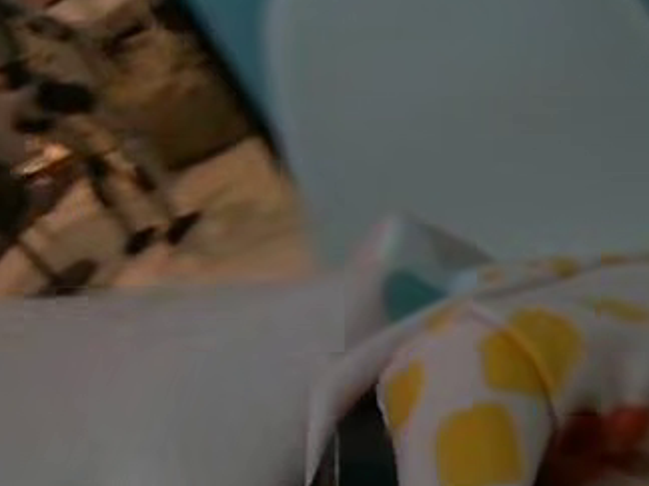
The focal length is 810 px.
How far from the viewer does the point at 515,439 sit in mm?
73

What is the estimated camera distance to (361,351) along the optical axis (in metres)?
0.092

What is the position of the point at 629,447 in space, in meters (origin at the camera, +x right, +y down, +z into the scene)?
(0.033, 0.022, 0.086)

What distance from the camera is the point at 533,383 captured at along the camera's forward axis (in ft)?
0.265

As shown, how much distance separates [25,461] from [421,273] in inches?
2.42

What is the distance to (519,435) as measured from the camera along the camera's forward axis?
0.074 metres

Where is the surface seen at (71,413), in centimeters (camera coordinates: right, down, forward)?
(-3.6, 2.5, 11.6)

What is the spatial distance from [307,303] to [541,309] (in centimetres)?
4.0

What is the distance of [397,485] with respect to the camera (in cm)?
7.6

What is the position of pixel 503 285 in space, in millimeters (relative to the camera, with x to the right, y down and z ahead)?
(22, 5, 101)

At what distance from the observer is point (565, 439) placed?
82 mm

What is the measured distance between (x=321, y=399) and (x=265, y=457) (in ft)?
0.045

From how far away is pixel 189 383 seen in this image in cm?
11.0

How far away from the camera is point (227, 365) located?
11.1 cm

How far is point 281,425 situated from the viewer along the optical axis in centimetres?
9.8

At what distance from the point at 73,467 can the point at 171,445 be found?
16 millimetres
